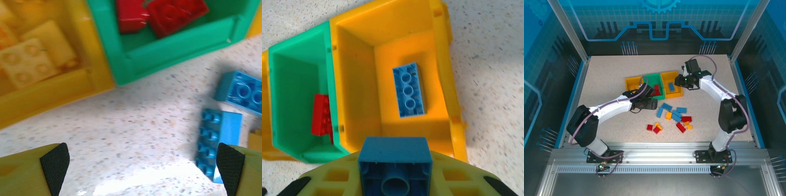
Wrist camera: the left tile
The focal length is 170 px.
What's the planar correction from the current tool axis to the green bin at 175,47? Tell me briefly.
Move 2.5 cm to the right and 4.2 cm up.

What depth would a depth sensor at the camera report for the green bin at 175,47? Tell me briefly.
Close to 13.4 cm.

